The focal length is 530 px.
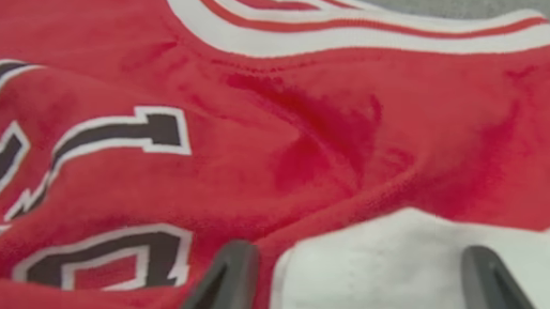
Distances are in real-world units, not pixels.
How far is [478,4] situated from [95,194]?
16.4cm

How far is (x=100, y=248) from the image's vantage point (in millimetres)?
114

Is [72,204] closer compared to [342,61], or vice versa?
[72,204]

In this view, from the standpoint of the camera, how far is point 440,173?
0.365ft

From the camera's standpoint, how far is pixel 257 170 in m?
0.128

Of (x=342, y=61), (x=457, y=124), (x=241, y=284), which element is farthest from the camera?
(x=342, y=61)

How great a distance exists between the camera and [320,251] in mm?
102

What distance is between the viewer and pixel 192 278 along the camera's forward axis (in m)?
0.112

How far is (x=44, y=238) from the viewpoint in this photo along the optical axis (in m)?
0.111

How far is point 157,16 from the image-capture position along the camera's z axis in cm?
20.3

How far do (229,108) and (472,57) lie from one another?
6.9cm

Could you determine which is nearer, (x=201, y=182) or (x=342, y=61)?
(x=201, y=182)

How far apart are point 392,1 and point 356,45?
0.075 m

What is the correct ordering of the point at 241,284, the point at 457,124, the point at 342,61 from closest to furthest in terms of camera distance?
the point at 241,284 < the point at 457,124 < the point at 342,61

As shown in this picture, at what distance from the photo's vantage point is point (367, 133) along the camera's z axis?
125 mm

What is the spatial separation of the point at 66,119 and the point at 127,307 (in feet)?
0.155

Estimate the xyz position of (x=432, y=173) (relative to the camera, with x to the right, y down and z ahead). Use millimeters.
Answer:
(34, 4, 110)

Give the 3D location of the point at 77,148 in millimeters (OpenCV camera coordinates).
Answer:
(-40, -1, 118)

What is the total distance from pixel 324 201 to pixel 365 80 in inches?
1.32

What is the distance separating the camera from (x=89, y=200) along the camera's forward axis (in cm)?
11.3

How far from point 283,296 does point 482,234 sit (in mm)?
44

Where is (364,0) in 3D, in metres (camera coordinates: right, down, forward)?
(0.035, -0.060, 0.213)
